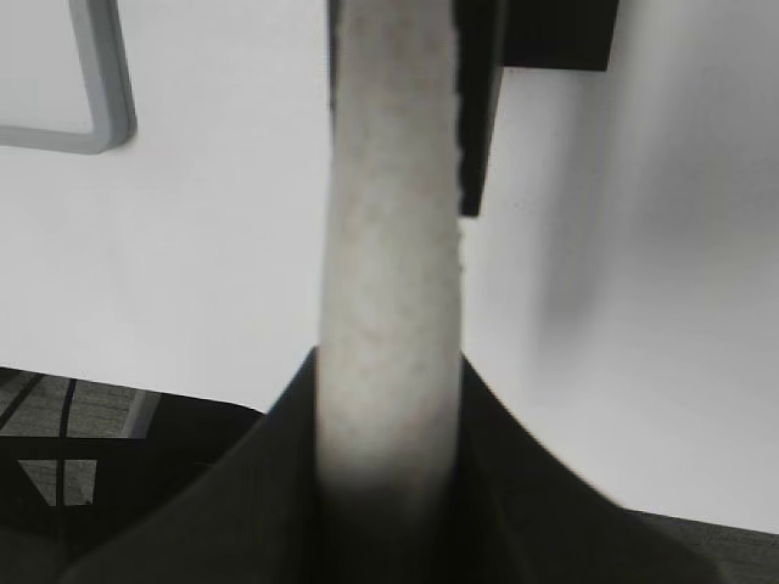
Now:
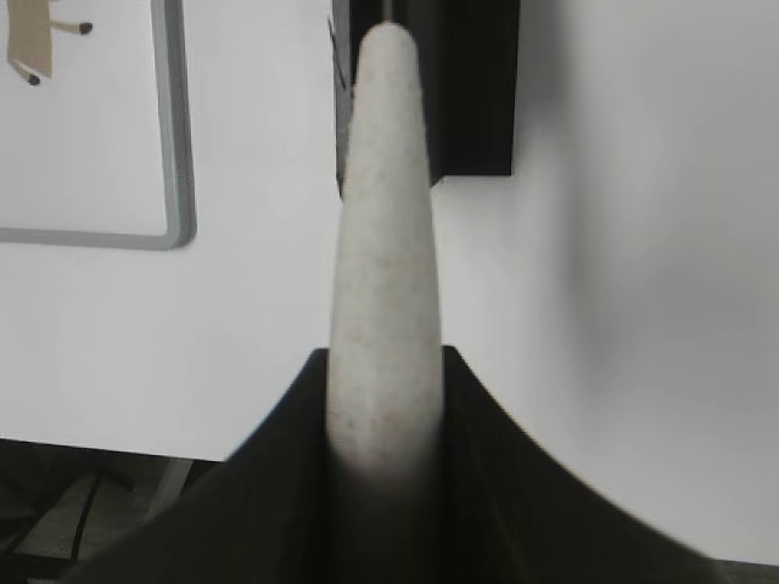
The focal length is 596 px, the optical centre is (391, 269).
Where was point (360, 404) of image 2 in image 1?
moved
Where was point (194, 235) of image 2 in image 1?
[133, 134]
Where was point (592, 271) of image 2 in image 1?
[703, 217]
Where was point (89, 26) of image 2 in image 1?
out of view
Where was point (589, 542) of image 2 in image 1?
on the gripper
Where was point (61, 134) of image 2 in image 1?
out of view
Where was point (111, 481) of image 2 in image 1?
hidden
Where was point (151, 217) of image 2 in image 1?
[66, 103]
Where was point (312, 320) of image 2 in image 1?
[302, 254]
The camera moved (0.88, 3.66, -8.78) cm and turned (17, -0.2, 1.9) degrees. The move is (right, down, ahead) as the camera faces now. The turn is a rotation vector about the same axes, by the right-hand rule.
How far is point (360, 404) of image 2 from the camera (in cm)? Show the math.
Same point in image 1: it moved, so can't triangulate
Estimated depth ≈ 8.5 cm
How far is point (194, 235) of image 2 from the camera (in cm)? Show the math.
Same point in image 1: (133, 134)
Lens distortion: small
Without the rotation = (133, 134) rotated by (-17, 0.2, -1.9) degrees = (139, 322)
Disparity in y = 322 − 235 = 87 px
Pixels from centre = 322 − 269 = 53 px
Depth = (focal length × move down − pixels from centre × move ahead) ÷ disparity = (596 × 3.66 − 53 × (-8.78)) ÷ 87 = (2181.36 − (-465.34)) ÷ 87 = 2646.7 ÷ 87 = 30.4 cm
